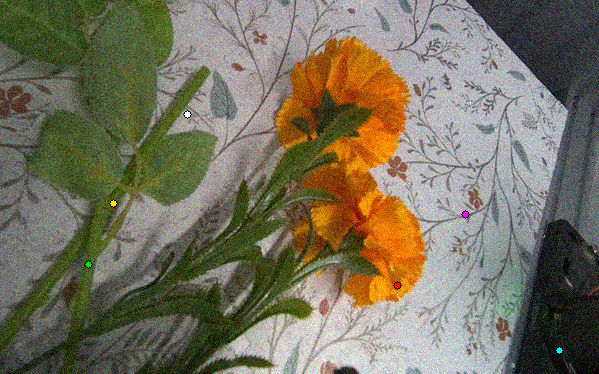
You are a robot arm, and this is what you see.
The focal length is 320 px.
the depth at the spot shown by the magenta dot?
about 10.3 inches

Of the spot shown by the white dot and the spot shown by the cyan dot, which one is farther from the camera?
the spot shown by the cyan dot

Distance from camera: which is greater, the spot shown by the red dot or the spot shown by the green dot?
the spot shown by the red dot

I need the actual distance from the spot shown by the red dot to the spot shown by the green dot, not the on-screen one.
about 5.6 inches

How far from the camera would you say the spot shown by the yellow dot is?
about 5.6 inches

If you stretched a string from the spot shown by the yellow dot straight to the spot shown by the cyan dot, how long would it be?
about 11.7 inches

